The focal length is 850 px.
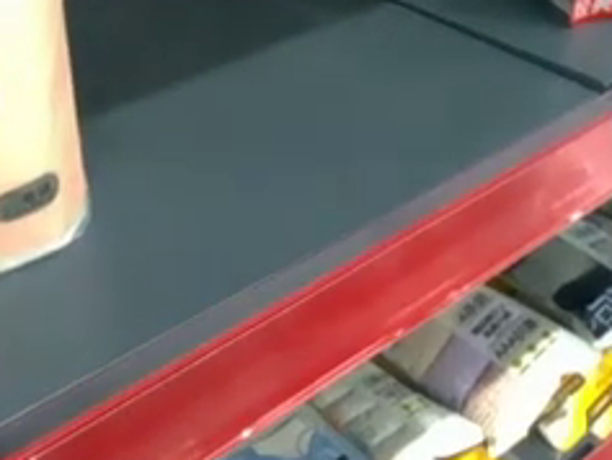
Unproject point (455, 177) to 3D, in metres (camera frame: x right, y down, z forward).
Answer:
(0.059, -0.020, 0.350)

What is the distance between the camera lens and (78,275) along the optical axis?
301 millimetres

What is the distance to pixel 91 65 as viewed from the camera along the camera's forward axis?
43.8 cm

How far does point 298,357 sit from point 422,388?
0.496 m

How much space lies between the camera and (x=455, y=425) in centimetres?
73.1

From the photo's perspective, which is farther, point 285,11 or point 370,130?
point 285,11

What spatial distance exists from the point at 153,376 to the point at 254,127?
0.492 ft

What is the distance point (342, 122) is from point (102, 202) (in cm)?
11.5

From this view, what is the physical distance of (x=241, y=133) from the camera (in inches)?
15.04

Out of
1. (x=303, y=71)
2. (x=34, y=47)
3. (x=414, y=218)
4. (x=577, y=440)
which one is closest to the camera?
(x=34, y=47)

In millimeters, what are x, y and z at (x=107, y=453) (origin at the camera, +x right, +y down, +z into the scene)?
(-64, 72, 263)

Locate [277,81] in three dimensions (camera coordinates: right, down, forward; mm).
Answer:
(-15, -71, 423)

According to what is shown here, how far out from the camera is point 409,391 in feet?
2.496

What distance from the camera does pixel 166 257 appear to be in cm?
30.9

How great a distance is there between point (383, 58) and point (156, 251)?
0.188 m

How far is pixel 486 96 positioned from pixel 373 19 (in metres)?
0.105

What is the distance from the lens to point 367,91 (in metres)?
0.415

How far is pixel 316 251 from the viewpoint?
30.8 centimetres

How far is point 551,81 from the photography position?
0.424m

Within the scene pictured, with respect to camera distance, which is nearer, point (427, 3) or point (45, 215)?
point (45, 215)

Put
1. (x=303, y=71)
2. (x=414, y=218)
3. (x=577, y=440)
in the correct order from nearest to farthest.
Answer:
(x=414, y=218)
(x=303, y=71)
(x=577, y=440)

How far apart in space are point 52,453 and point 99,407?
0.020m

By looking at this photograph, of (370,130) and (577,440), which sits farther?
(577,440)
